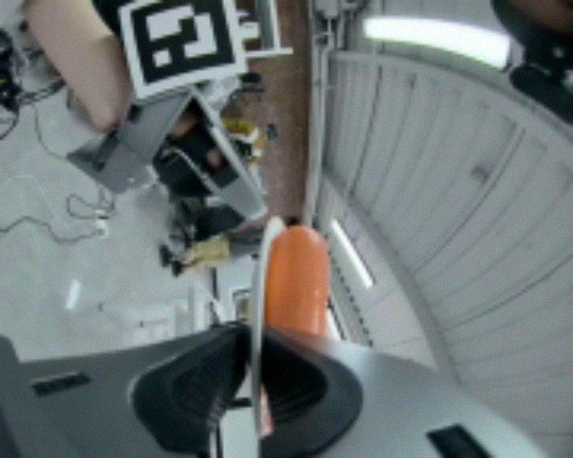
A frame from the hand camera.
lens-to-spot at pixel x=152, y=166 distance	0.4 ft.
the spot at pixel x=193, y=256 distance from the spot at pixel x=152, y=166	7.9 ft.
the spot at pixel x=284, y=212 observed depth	14.0 ft.
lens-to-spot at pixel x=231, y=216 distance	9.3 ft.
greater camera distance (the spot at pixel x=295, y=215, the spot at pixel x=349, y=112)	The spot at pixel x=295, y=215.
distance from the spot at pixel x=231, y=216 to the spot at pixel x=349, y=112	7.9 ft.
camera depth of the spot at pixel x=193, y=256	7.2 ft.
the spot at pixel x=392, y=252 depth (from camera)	7.4 ft.
